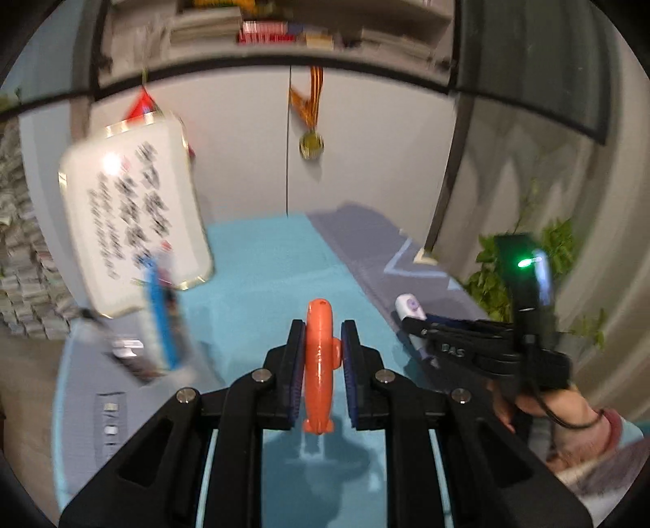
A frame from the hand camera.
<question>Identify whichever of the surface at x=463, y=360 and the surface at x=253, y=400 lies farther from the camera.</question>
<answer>the surface at x=463, y=360</answer>
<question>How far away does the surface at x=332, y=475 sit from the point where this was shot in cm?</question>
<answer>14.6 cm</answer>
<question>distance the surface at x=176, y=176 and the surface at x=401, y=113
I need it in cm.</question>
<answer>60.0 cm</answer>
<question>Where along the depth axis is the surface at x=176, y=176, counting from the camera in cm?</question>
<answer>26.9 cm</answer>
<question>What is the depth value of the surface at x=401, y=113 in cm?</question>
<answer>58.4 cm</answer>
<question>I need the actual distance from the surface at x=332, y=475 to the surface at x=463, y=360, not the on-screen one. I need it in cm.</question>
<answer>13.6 cm</answer>
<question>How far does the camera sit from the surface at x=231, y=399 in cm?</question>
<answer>6.3 cm</answer>
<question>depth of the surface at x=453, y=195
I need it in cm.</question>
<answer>82.1 cm</answer>
